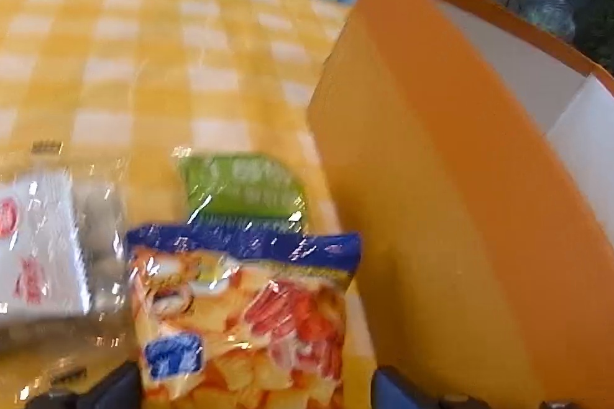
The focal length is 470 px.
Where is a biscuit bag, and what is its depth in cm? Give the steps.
Location: (238, 315)
Endpoints: (140, 354), (342, 352)
Apparent span = sqrt((342 - 140)^2 + (354 - 352)^2) = 202 px
Actual span: about 5.3 cm
Distance = focal length * actual span / apparent span = 470 * 5.3 / 202 = 12.3 cm
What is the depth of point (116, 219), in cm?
17.5
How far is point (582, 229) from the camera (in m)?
0.100
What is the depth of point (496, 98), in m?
0.129
